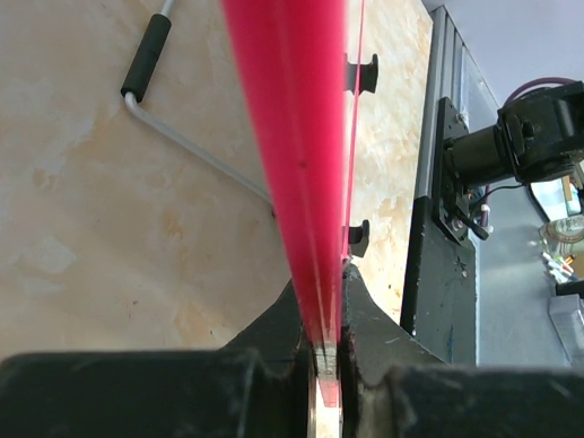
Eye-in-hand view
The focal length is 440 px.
* **the spot at pixel (254,252) depth (from camera):** 25.2cm.
* **camera-to-spot at pixel (171,10) distance:** 25.0cm.
* **camera range to the spot at pixel (3,25):** 18.2cm.
